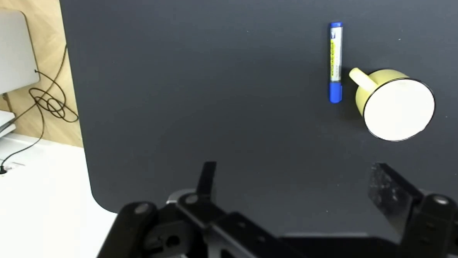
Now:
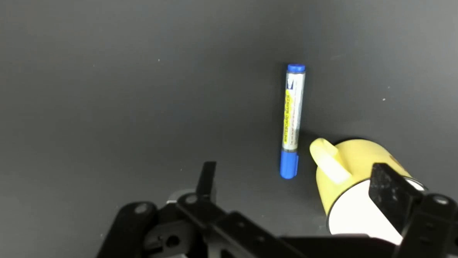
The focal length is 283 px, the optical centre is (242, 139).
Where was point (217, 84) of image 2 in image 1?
[285, 41]
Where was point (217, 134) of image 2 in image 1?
[285, 76]
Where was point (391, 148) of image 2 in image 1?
[409, 74]
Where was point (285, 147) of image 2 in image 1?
[332, 80]
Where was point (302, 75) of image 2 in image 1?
[340, 28]
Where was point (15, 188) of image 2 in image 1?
[154, 128]
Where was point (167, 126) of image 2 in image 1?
[252, 74]
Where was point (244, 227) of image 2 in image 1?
on the gripper
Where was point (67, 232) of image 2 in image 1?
[184, 159]
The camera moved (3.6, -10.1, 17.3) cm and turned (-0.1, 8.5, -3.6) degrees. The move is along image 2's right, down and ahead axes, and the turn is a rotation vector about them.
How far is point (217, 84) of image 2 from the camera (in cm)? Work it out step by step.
In image 1: (285, 41)
Lens distortion: small
Corrected for the turn = (285, 41) rotated by (0.1, -8.5, 3.6) degrees = (249, 43)
Parallax in y = 43 − 84 = -41 px
Pixels from centre = 43 − 139 = -96 px
Depth = (focal length × move down − pixels from centre × move ahead) ÷ parallax = (283 × (-10.1) − (-96) × 17.3) ÷ (-41) = (-2858.3 − (-1660.8)) ÷ (-41) = -1197.5 ÷ (-41) = 29.2 cm
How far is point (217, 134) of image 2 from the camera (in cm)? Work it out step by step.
In image 1: (285, 76)
Lens distortion: small
Corrected for the turn = (285, 76) rotated by (0.1, -8.5, 3.6) degrees = (247, 78)
Parallax in y = 78 − 134 = -56 px
Pixels from centre = 78 − 139 = -61 px
Depth = (focal length × move down − pixels from centre × move ahead) ÷ parallax = (283 × (-10.1) − (-61) × 17.3) ÷ (-56) = (-2858.3 − (-1055.3)) ÷ (-56) = -1803 ÷ (-56) = 32.2 cm
